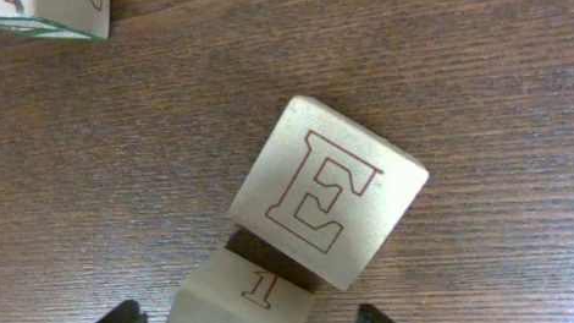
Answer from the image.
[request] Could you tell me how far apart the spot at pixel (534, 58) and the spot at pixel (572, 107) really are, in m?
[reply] 0.014 m
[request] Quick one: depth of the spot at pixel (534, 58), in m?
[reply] 0.100 m
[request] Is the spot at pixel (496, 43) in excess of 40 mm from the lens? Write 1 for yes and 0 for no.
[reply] 1
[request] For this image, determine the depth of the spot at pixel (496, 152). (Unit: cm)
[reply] 10.3 cm
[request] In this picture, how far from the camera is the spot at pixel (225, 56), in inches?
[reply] 4.5 in
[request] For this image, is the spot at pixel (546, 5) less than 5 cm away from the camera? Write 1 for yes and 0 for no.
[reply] 0
